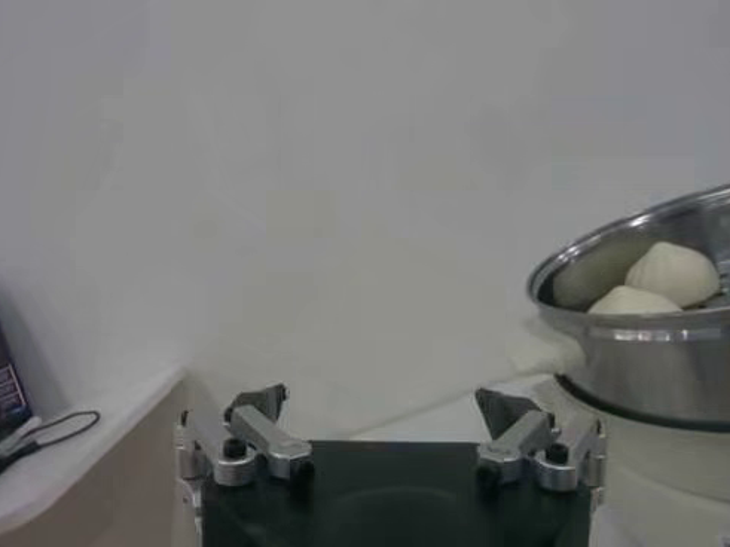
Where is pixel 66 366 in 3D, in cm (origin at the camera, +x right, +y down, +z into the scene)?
(-48.6, 15.1, 78.8)

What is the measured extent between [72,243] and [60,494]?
1.365ft

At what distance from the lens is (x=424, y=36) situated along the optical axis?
2.179ft

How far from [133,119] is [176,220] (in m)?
0.158

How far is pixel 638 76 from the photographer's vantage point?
2.123 ft

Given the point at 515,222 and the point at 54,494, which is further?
the point at 515,222

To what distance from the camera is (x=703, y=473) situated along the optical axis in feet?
0.980

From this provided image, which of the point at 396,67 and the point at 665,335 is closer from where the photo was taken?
the point at 665,335

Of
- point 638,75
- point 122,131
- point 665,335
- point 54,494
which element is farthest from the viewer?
point 122,131

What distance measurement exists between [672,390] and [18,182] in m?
0.872

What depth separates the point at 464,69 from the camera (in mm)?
667

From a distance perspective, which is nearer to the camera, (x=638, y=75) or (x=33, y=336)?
(x=638, y=75)

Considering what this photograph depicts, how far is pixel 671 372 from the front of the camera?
281 mm

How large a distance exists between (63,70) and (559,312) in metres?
0.759

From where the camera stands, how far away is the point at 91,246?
75.3 cm

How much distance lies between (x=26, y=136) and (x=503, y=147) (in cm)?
70.7

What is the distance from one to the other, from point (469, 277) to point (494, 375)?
0.156 m

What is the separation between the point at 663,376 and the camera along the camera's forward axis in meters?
0.286

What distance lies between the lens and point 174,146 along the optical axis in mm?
718

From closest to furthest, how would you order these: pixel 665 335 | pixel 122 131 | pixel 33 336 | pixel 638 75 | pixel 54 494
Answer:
pixel 665 335 → pixel 54 494 → pixel 638 75 → pixel 122 131 → pixel 33 336

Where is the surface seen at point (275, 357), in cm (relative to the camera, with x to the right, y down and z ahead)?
(-13.9, 13.1, 76.3)

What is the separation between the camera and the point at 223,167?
71.9 centimetres

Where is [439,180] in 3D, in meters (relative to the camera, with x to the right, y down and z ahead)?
(0.106, -0.132, 0.698)
